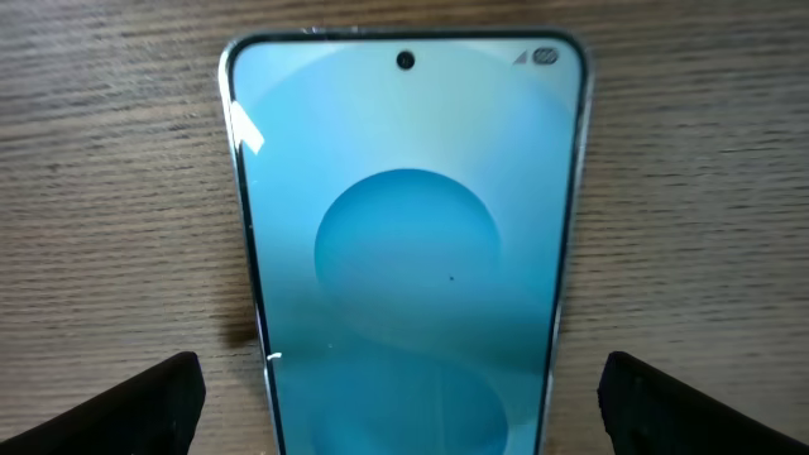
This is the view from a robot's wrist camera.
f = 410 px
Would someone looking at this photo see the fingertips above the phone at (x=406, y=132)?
no

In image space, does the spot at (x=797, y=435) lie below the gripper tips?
yes

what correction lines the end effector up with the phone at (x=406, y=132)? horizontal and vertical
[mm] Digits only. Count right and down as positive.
[1, -54]

